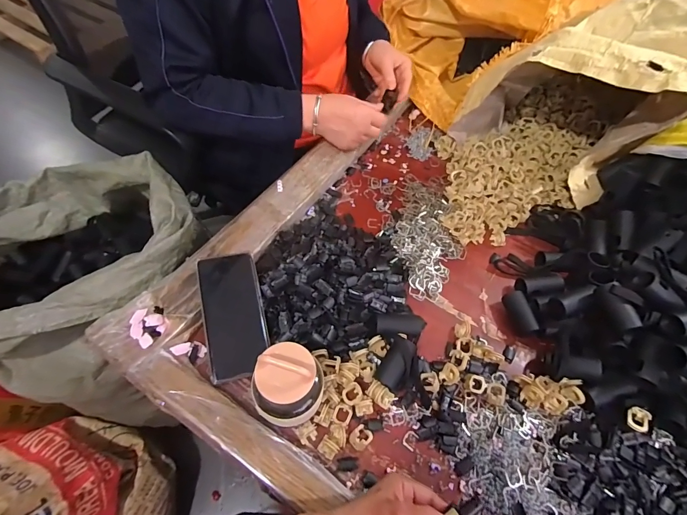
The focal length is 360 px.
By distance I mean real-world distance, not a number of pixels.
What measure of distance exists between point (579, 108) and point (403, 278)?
1.515 ft

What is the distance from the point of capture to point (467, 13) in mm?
755

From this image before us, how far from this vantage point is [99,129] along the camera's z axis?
2.910 ft

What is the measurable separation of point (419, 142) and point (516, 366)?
0.454 meters

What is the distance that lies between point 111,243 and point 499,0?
2.951 feet

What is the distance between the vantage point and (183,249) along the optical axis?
1.916 feet

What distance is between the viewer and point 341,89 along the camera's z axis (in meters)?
0.759

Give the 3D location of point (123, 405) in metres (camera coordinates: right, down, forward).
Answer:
(-0.430, 0.290, 0.699)

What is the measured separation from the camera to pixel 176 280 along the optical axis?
1.615 ft

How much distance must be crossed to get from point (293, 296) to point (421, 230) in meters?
0.235

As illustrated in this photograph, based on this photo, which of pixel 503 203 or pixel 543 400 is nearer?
pixel 543 400

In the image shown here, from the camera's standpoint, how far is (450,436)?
429 mm

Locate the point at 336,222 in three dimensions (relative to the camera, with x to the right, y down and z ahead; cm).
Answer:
(-1.1, -5.9, 59.3)

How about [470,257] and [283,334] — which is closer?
[283,334]

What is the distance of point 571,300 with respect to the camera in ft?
1.583

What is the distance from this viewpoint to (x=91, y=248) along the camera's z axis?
672mm

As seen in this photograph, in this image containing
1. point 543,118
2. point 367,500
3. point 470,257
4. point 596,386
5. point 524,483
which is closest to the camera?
point 367,500

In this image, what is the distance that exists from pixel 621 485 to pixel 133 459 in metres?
0.900

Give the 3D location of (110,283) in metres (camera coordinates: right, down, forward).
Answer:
(-0.328, 0.036, 0.502)

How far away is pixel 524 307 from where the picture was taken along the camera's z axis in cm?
51.1

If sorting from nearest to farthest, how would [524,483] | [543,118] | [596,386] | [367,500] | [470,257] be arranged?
[367,500] < [524,483] < [596,386] < [470,257] < [543,118]

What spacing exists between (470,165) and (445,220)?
0.426 ft
